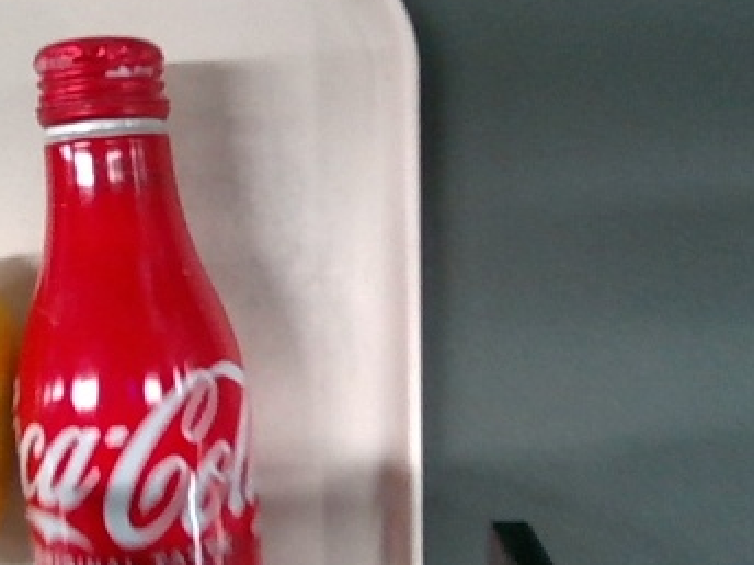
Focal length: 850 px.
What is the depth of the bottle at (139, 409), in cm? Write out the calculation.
True span ≈ 4.6 cm
Opposite edges: (16, 422), (245, 398)
Apparent span = √((245 - 16)² + (422 - 398)²) = 230 px
Depth = focal length × true span / apparent span = 850 × 4.6 / 230 = 17.0 cm
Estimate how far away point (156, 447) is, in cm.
15.8
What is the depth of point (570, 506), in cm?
21.7
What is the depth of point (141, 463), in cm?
15.7
